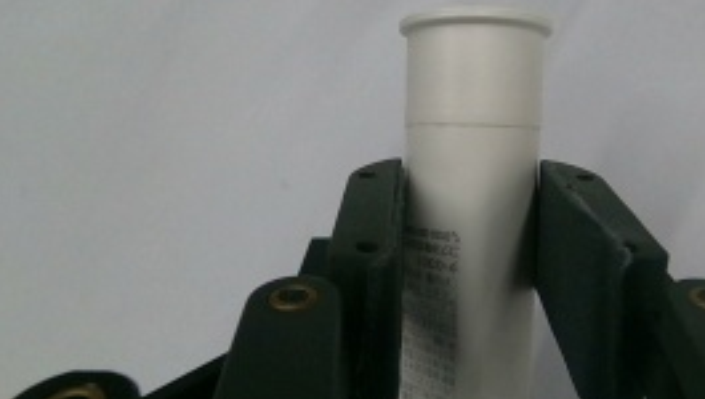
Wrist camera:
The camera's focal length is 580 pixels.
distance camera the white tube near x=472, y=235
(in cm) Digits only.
9.3
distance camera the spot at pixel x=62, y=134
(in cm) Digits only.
23.2
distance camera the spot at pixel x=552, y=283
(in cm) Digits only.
8.9
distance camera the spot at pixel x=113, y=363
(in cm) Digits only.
18.4
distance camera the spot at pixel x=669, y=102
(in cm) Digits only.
15.2
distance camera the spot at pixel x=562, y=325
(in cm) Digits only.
8.6
